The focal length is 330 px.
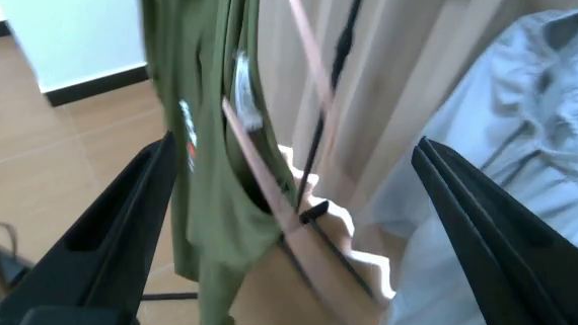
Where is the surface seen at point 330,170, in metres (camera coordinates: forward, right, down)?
(1.246, 0.153, 0.032)

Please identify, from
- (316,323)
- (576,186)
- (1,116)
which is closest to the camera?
(576,186)

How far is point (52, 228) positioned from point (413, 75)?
1.340 meters

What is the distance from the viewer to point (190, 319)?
1039 mm

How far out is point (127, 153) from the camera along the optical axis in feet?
4.791

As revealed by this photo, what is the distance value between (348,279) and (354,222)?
215 millimetres

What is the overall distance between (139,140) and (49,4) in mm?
697

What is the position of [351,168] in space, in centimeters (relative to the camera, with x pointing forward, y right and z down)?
(113.6, 21.2, 2.2)

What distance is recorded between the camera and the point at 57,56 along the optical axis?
1533mm

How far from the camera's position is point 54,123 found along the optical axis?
1.535 m

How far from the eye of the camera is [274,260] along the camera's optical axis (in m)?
1.193

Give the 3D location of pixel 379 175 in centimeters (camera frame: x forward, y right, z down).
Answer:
(101.2, 27.4, 4.1)

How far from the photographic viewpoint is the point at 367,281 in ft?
3.839

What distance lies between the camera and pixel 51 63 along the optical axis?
153.5cm

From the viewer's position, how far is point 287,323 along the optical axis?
1.067 meters

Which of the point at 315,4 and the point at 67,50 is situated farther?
the point at 67,50

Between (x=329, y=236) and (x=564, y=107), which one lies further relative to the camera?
(x=329, y=236)

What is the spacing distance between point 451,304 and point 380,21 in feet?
2.037

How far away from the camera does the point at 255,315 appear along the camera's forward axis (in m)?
1.072

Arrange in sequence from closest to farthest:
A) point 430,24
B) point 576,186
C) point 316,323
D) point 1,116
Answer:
1. point 576,186
2. point 430,24
3. point 316,323
4. point 1,116

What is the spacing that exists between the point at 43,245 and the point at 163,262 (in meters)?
0.457

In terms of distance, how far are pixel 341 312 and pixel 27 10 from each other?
68.77 inches
